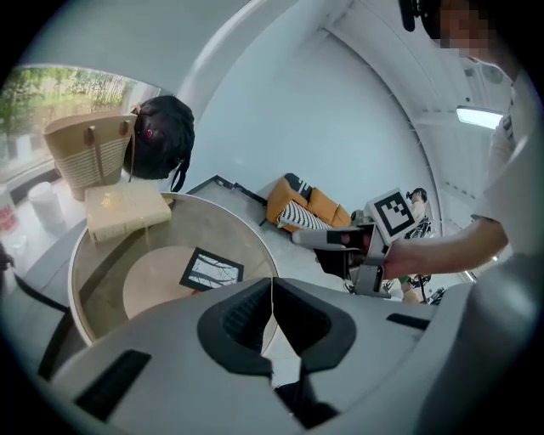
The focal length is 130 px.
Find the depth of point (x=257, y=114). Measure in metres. ~1.41 metres.
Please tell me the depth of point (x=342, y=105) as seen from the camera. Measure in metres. ~1.34 metres.
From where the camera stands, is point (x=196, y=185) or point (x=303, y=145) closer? Point (x=196, y=185).
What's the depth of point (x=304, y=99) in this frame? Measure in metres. ~1.33 metres.
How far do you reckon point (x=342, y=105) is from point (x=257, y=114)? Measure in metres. ~1.22 metres.
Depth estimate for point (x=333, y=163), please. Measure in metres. ~1.77 metres.
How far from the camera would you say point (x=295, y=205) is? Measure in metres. ~1.69 metres.
